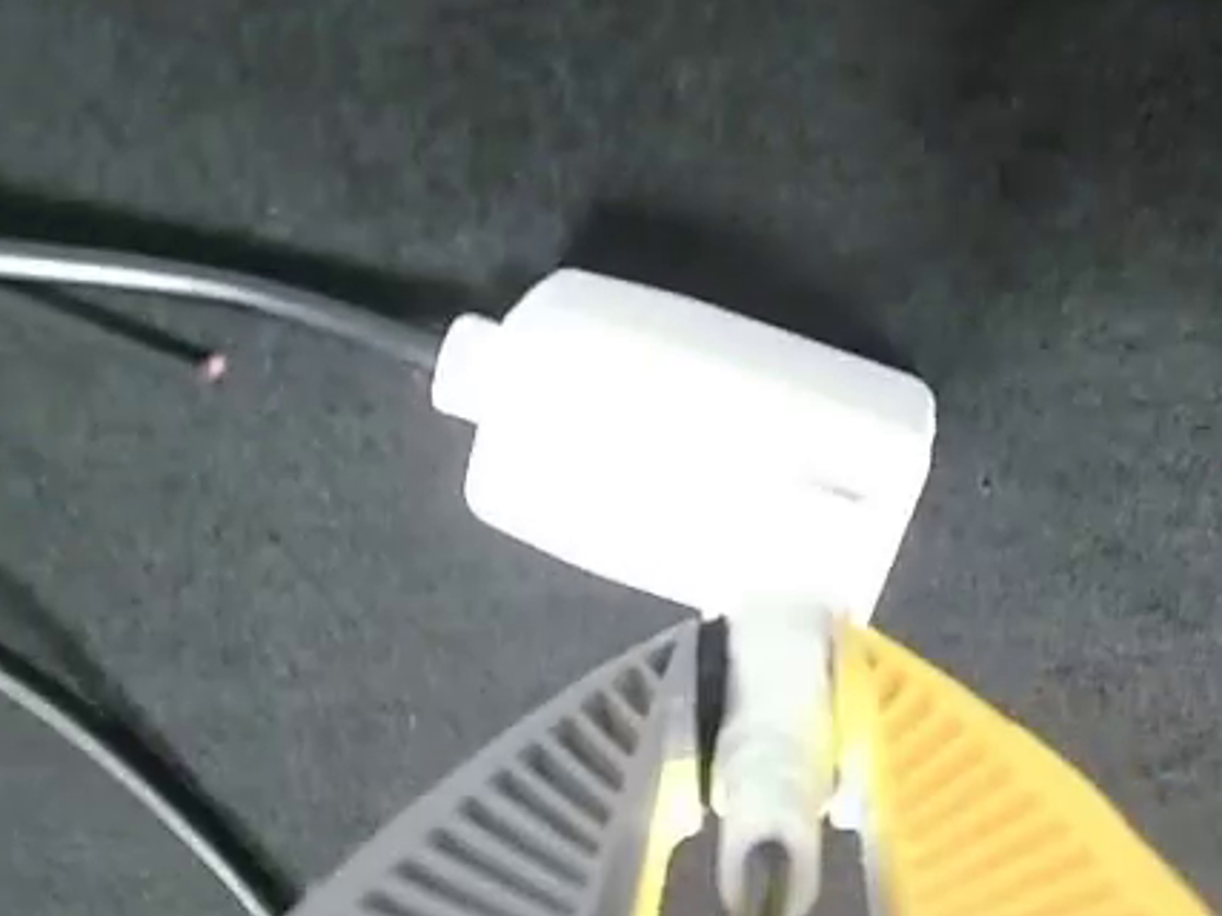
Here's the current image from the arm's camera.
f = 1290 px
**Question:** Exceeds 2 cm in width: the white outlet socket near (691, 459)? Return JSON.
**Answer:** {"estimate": true}

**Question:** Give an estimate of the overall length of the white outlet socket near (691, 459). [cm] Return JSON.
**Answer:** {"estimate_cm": 6.0}

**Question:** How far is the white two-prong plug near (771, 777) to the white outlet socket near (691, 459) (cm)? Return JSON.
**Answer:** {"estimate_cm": 4.4}

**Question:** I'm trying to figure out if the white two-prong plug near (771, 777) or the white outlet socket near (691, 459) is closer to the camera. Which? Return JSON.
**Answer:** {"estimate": "white two-prong plug"}

